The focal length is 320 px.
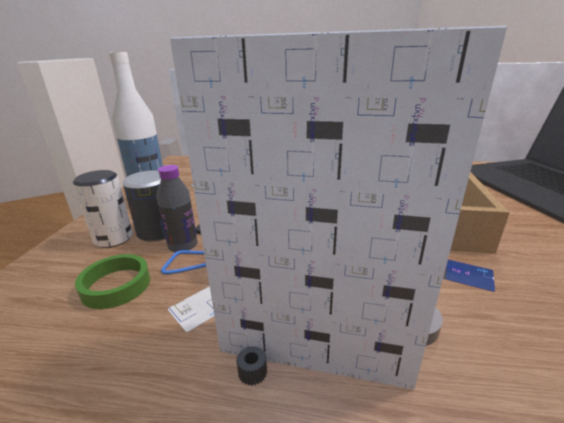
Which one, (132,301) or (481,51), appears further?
(132,301)

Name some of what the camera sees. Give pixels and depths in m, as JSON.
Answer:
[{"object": "card", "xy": [469, 275], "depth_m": 0.472}, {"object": "can", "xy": [144, 204], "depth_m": 0.538}]

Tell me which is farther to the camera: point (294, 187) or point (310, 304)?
point (310, 304)

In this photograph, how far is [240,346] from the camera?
352 mm

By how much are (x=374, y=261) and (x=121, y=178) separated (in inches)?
70.25

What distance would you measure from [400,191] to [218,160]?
139 millimetres

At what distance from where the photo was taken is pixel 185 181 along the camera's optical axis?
0.833m

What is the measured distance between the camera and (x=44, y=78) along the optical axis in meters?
1.262

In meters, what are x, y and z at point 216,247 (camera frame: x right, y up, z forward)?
(-0.060, -0.033, 0.297)

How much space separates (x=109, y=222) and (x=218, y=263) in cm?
33.0

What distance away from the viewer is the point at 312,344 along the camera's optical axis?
0.324 metres

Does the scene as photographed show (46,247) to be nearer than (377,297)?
No

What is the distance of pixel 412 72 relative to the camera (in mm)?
198

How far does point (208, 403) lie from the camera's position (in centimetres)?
31.2

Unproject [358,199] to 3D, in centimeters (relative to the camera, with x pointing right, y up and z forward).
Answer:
(5.7, 0.9, 24.3)

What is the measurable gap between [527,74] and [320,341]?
1.019 m

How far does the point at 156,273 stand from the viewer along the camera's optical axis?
49.4cm

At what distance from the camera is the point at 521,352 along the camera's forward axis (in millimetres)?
355
